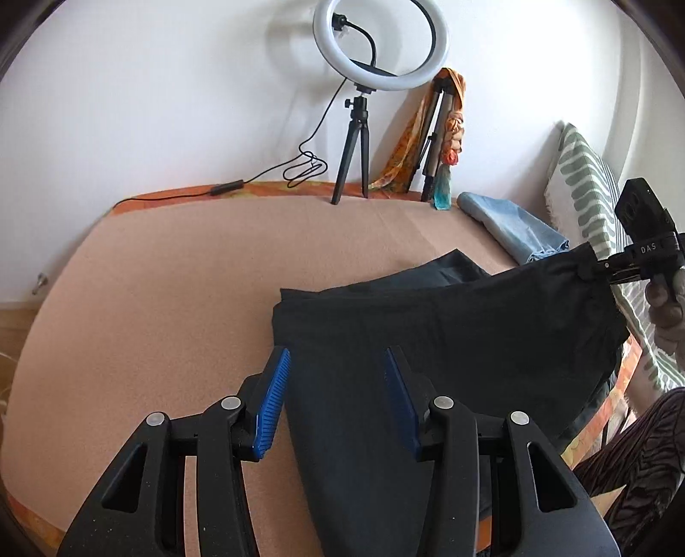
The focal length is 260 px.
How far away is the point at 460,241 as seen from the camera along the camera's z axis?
439 mm

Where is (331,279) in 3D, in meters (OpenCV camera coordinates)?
(-0.008, -0.008, 0.308)

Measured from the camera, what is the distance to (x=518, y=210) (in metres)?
0.577

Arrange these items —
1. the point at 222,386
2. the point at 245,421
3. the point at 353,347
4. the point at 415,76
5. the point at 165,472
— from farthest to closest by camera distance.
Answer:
the point at 415,76 → the point at 353,347 → the point at 222,386 → the point at 245,421 → the point at 165,472

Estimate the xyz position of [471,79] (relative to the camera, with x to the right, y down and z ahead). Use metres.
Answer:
(0.325, -0.503, 0.437)

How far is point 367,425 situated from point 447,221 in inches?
17.51

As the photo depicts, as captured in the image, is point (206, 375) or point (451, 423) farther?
point (206, 375)

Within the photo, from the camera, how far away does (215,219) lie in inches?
14.62

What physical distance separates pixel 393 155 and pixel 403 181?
0.065m

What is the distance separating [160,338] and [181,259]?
124mm

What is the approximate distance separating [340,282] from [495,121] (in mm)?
653

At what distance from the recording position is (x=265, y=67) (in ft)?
1.136

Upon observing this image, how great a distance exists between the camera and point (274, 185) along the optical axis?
47.9 centimetres

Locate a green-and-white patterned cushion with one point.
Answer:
(587,180)

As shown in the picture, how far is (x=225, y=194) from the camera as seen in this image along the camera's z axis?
1.427ft

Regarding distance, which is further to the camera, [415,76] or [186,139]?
[186,139]

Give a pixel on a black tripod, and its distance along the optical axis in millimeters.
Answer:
(359, 111), 387 millimeters

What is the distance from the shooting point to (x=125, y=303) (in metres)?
0.231

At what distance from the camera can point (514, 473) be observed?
40 mm
